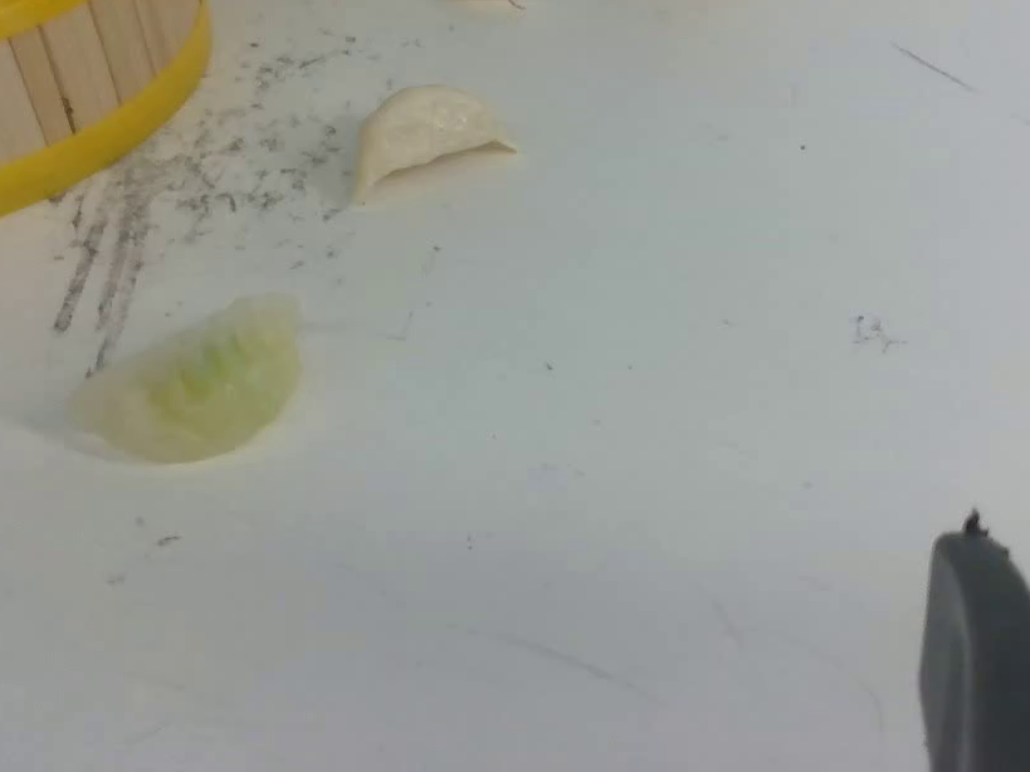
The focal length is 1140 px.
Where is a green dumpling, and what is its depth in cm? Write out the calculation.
Pixel: (199, 382)
Edge pixels: (104, 441), (300, 342)
Span in pixels = √((300 - 104)² + (441 - 342)²) = 220 px
Physical span ≈ 5.2 cm
Distance from the camera = focal length · physical span / span in pixels = 1140 · 5.2 / 220 = 26.9 cm
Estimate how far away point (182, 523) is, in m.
0.26
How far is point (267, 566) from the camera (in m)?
0.25
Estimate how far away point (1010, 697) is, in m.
0.09
